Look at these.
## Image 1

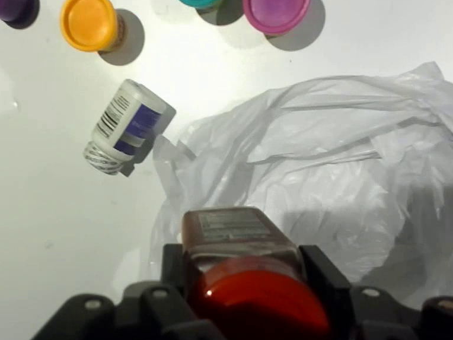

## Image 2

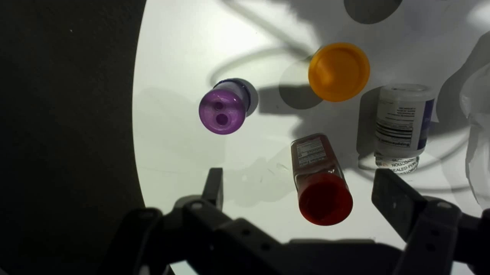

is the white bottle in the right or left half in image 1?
left

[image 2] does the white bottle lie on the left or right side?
right

